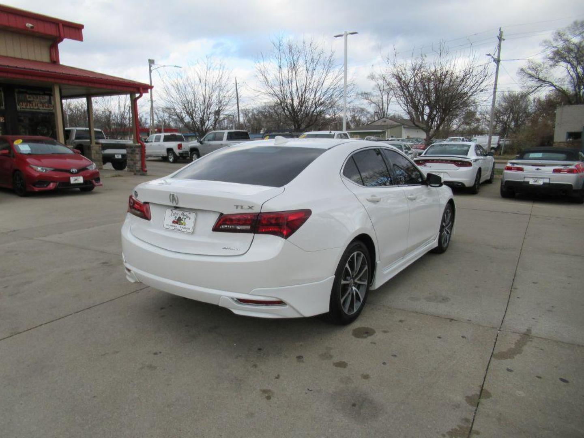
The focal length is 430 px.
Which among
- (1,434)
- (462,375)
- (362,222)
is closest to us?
(1,434)

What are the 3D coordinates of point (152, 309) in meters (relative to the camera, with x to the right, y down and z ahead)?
(-1.28, 0.83, 3.95)

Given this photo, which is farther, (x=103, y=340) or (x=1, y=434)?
(x=103, y=340)

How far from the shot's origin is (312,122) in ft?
86.6

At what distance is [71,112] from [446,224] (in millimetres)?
43225

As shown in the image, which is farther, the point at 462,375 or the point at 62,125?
the point at 62,125

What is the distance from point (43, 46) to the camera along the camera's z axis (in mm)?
15180

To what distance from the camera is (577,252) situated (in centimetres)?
607

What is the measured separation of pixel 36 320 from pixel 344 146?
309 centimetres

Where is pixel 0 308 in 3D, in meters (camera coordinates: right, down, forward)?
(-2.66, 0.81, 3.91)

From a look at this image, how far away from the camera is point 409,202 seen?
4.49 m

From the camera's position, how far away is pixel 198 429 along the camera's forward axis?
93.5 inches

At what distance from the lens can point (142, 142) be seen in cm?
1636

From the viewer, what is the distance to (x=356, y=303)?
12.2ft

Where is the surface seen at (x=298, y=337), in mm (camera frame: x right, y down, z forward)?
(50, 947, 3441)

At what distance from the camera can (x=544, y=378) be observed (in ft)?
9.34

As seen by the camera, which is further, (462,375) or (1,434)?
(462,375)

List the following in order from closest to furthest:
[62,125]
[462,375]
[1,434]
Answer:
[1,434] → [462,375] → [62,125]

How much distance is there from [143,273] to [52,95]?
48.2 feet

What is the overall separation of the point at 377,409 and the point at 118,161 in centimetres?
1807

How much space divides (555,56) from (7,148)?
53944mm

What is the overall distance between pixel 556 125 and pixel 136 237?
43074 millimetres

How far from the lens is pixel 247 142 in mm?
4633
